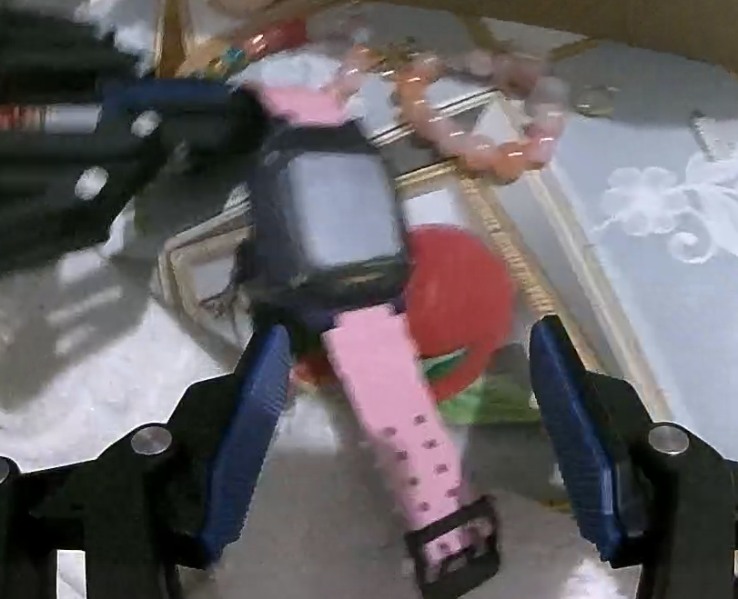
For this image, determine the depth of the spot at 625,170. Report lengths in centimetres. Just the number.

15.9

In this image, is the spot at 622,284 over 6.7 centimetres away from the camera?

yes

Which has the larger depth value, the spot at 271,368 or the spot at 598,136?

spot at 598,136

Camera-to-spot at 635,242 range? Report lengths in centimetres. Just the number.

15.0

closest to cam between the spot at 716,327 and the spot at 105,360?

spot at 716,327

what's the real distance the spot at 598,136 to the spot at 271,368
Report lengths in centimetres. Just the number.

12.8

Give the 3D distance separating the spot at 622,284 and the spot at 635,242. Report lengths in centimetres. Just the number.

1.4

